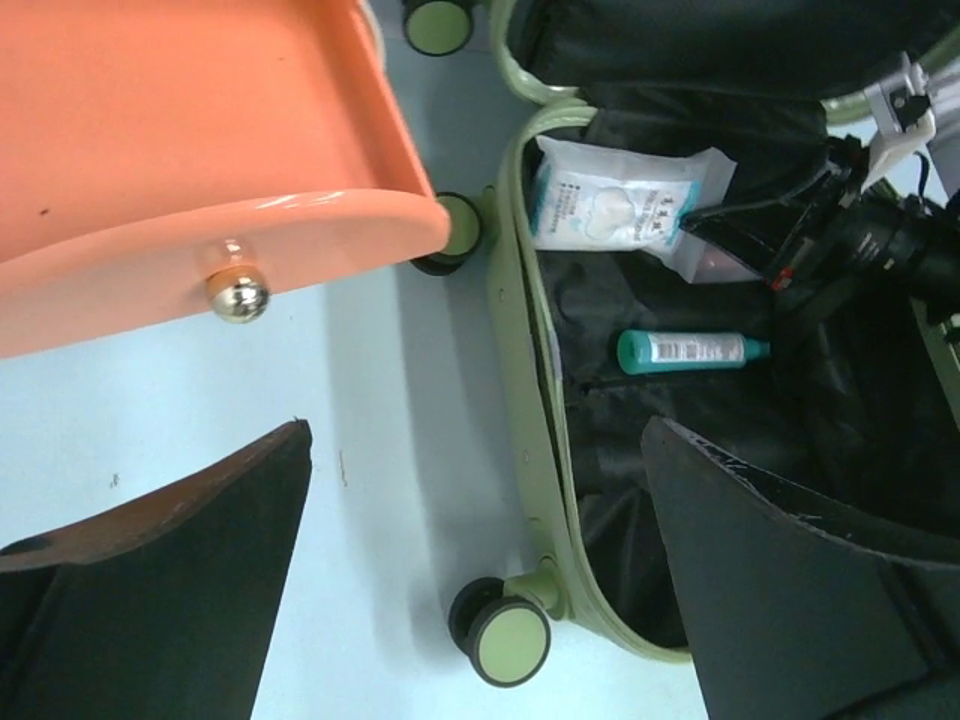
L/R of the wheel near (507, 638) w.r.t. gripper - Right
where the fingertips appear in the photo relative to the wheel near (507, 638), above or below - Above
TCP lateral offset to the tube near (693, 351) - Right: 7.4 in
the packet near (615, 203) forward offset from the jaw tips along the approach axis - 12.4 in
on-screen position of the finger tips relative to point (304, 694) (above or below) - Above
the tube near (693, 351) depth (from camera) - 20.4 in
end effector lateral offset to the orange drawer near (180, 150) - Left: 5.0 in
